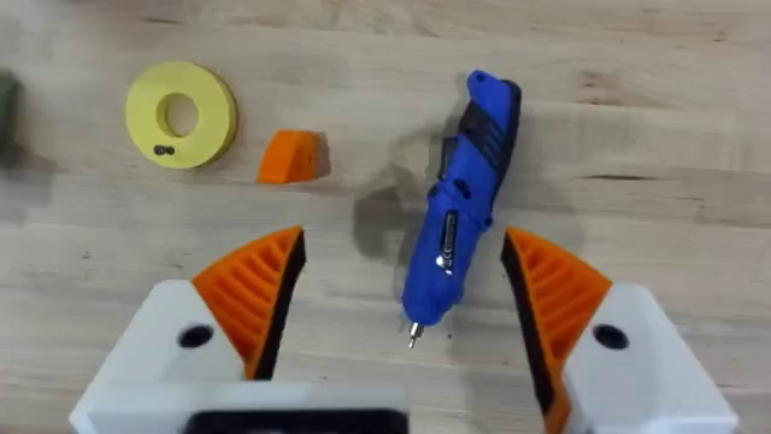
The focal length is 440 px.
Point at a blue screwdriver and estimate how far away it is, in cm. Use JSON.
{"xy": [477, 150], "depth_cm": 33.7}
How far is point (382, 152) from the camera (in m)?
0.379
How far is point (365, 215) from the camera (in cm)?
38.6
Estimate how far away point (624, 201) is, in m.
0.373
